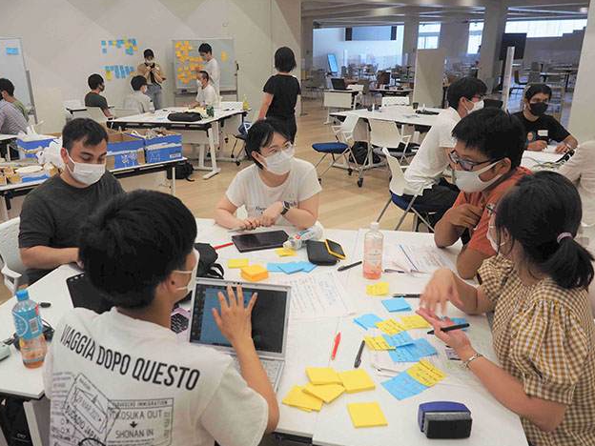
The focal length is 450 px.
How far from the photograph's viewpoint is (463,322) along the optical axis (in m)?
1.63

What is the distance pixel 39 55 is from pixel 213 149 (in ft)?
13.4

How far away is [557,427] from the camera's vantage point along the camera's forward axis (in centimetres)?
127

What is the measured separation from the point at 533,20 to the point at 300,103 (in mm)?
16190

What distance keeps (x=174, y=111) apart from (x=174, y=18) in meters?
3.33

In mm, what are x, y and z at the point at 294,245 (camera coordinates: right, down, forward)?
(-17, 111, 2244)

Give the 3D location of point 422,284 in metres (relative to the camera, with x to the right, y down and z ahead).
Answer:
(0.53, 0.26, 1.90)

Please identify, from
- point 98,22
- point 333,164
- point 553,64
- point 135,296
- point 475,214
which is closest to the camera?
point 135,296

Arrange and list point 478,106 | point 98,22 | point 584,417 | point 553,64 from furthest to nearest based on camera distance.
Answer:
point 553,64
point 98,22
point 478,106
point 584,417

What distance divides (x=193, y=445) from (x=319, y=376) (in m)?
0.45

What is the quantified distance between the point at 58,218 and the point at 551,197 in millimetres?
2072

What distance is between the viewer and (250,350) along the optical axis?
1.28 meters

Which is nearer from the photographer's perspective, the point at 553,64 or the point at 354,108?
the point at 354,108

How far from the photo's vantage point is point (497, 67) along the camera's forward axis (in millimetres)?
15129

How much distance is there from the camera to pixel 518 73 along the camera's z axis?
16184mm

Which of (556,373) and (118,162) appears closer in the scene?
(556,373)

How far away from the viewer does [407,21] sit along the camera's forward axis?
20.0 metres

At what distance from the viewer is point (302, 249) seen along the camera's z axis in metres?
2.25

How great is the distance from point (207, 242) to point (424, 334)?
1.22 m

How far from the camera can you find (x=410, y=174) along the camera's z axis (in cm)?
375

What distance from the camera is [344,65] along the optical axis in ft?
80.4

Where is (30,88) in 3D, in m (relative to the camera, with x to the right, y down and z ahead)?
(-4.45, -2.25, 7.59)
